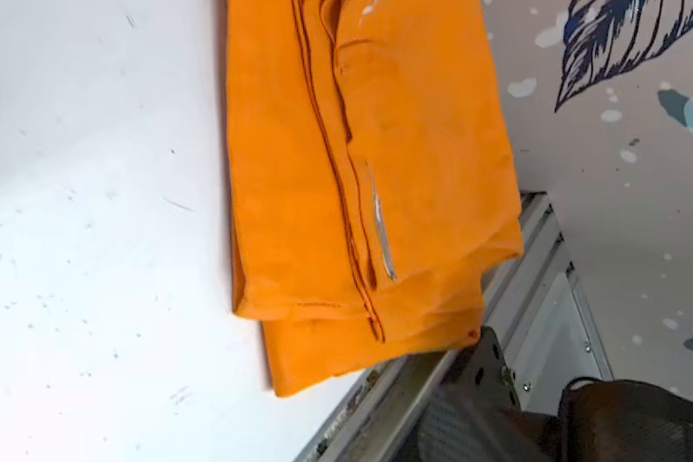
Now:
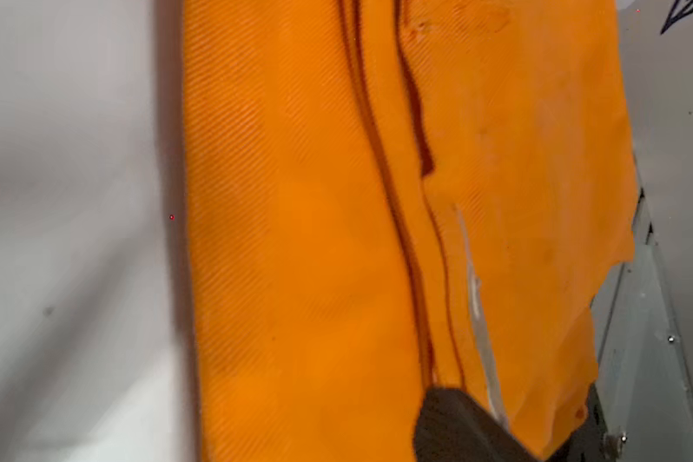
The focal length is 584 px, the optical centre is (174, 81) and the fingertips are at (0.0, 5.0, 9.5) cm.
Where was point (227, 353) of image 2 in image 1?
[244, 188]
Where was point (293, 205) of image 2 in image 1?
[275, 135]
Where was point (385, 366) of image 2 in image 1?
[324, 228]
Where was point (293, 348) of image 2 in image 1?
[275, 199]
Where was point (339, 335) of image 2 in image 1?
[300, 203]
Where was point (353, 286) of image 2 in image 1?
[306, 180]
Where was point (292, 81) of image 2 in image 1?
[276, 81]
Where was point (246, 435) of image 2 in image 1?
[252, 223]
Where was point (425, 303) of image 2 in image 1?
[346, 203]
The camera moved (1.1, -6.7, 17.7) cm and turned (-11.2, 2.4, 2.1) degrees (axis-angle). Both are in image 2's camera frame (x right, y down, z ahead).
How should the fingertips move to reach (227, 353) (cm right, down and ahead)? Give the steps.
Same point in image 1: (244, 188)
Lens distortion: small
Corrected for the turn = (244, 188) rotated by (11.2, -2.4, -2.1) degrees = (220, 70)
Disparity in y = 70 − 353 = -283 px
Pixels from centre = 70 − 81 = -11 px
Depth = (focal length × move down − pixels from centre × move ahead) ÷ disparity = (584 × (-6.7) − (-11) × 17.7) ÷ (-283) = (-3912.8 − (-194.7)) ÷ (-283) = -3718.1 ÷ (-283) = 13.1 cm
Right of the camera ≈ 1.2 cm
Down from the camera ≈ 5.7 cm
From the fingertips = (right, down, depth) − fingertips = (1.2, 5.7, 13.1) − (0.0, 5.0, 9.5) = (1.2, 0.7, 3.6) cm
Between the fingers? no
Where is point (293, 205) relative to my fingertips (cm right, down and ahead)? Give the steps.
Same point in image 1: (275, 135)
Lens distortion: small
Corrected for the turn = (275, 135) rotated by (11.2, -2.4, -2.1) degrees = (250, 17)
Disparity in y = 17 − 205 = -188 px
Pixels from centre = 17 − 81 = -64 px
Depth = (focal length × move down − pixels from centre × move ahead) ÷ disparity = (584 × (-6.7) − (-64) × 17.7) ÷ (-188) = (-3912.8 − (-1132.8)) ÷ (-188) = -2780 ÷ (-188) = 14.8 cm
Right of the camera ≈ 3.0 cm
Down from the camera ≈ 2.9 cm
From the fingertips = (right, down, depth) − fingertips = (3.0, 2.9, 14.8) − (0.0, 5.0, 9.5) = (3.0, -2.1, 5.3) cm
Between the fingers? no
